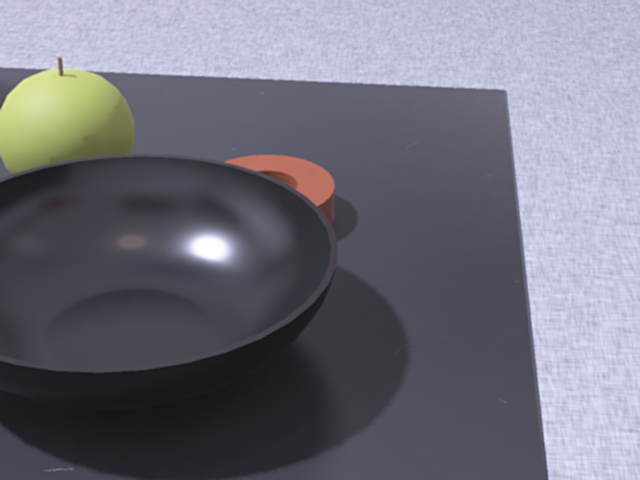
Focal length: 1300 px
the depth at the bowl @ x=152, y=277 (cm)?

61.3

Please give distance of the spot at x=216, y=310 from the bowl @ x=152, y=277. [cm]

4.2

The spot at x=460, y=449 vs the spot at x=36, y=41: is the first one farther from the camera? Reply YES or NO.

NO

